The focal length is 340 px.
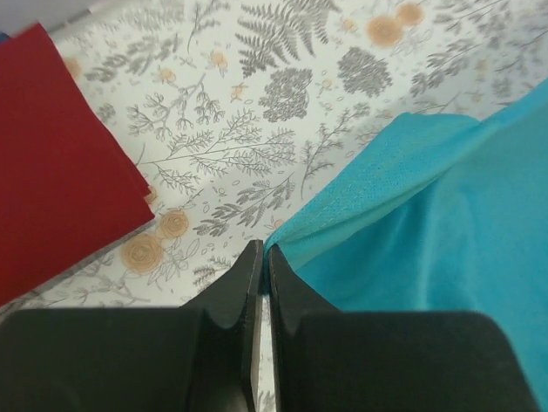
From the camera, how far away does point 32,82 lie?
0.314 meters

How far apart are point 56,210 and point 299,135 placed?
0.787 feet

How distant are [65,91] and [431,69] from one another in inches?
15.15

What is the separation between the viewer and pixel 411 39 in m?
0.393

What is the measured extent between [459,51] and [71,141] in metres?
0.426

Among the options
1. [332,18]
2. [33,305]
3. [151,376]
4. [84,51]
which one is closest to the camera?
[151,376]

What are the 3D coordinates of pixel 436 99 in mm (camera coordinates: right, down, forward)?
(181, -119, 382)

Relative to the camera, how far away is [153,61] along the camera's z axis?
363 millimetres

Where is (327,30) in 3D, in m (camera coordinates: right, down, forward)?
(0.060, -0.199, 0.387)

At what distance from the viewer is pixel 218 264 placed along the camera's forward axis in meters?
0.330

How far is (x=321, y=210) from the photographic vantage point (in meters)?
0.144

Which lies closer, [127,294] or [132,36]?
[127,294]

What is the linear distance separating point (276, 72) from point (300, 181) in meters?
0.123

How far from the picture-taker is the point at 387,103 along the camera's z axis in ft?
1.233

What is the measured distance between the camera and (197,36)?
373 mm

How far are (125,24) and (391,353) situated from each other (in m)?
0.436

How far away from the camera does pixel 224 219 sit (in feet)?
1.110

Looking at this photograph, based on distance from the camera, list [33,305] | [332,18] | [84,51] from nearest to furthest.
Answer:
1. [33,305]
2. [84,51]
3. [332,18]

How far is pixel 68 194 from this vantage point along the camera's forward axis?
294mm

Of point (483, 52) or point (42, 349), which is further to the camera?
point (483, 52)

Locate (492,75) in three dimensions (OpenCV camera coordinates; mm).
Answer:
(250, -149, 393)

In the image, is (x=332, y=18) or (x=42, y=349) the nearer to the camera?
(x=42, y=349)

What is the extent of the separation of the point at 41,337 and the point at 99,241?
0.300 m
